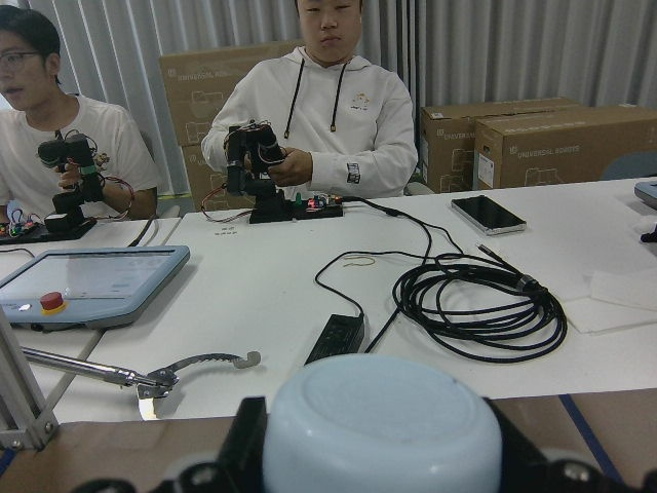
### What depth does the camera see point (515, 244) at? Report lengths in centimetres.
81.7cm

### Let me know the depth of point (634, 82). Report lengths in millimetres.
3095mm

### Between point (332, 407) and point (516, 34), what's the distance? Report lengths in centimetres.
337.8cm

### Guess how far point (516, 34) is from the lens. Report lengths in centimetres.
297.9cm

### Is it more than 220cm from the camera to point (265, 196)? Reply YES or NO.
NO

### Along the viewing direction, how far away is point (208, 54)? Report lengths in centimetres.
255.3cm

